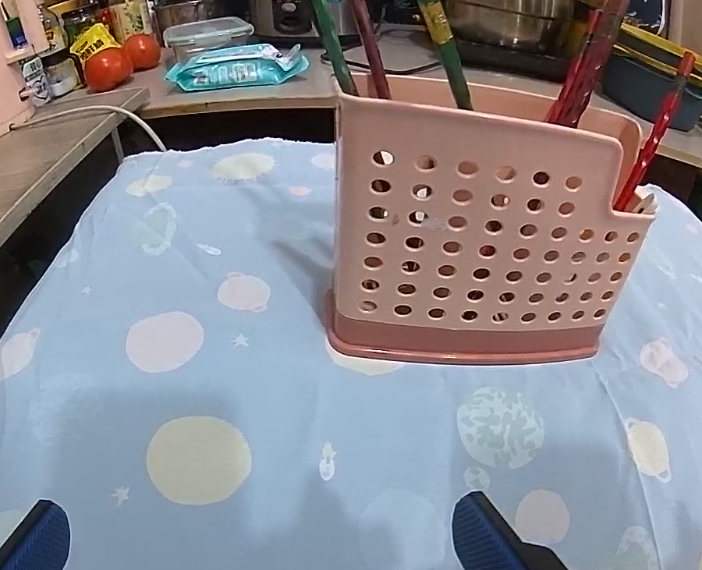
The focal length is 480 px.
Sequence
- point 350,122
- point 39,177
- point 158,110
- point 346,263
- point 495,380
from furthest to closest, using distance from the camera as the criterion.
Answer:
point 158,110 > point 39,177 > point 495,380 > point 346,263 > point 350,122

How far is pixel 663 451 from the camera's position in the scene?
0.232 metres

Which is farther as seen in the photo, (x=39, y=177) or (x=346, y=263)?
(x=39, y=177)

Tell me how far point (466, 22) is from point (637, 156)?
62.9 centimetres

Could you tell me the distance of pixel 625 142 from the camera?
0.258 meters

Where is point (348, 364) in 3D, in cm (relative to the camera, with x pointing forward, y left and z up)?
(26.9, 0.1, -4.5)

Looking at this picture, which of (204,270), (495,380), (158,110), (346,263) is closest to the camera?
(346,263)

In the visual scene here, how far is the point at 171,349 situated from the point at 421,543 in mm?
178

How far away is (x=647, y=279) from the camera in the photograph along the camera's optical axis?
0.363 m

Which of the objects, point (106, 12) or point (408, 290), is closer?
point (408, 290)

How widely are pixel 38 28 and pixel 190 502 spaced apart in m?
0.620

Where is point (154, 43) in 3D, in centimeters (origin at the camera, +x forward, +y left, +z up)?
(76.6, 33.8, 46.9)

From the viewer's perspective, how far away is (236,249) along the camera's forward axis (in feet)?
1.132

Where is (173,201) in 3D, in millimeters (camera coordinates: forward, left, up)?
(395, 151, 76)

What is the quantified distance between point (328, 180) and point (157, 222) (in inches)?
6.25

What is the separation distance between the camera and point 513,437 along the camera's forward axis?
238mm

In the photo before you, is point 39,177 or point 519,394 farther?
point 39,177

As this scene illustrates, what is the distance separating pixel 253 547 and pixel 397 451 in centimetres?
8.5

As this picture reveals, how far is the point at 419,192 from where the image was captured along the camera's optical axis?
0.218 meters

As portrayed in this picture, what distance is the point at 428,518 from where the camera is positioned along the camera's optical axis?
0.202 meters

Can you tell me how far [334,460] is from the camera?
0.223 meters

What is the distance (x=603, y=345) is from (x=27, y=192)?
0.477 meters

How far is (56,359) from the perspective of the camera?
0.840 ft
